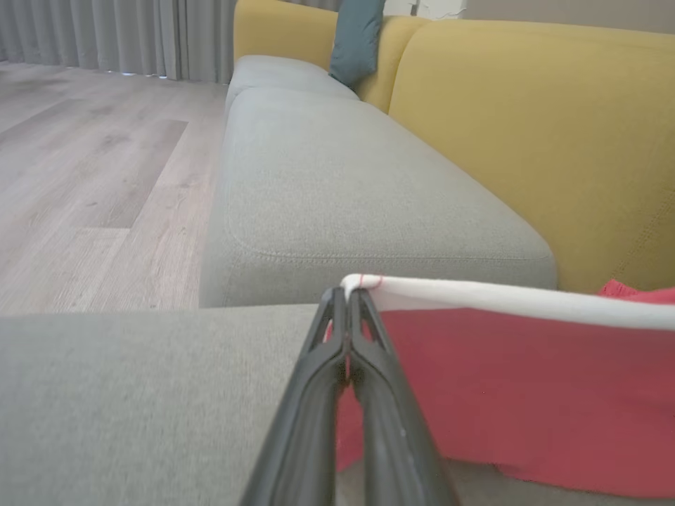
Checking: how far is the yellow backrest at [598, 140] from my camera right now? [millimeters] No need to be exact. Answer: 552 millimetres
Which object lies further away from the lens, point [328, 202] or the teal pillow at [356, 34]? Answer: the teal pillow at [356, 34]
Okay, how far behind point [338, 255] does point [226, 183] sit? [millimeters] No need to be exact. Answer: 148 millimetres
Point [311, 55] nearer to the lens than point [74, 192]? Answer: no
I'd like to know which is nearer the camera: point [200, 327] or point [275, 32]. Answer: point [200, 327]
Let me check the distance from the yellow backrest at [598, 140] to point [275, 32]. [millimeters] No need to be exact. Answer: 2293 millimetres
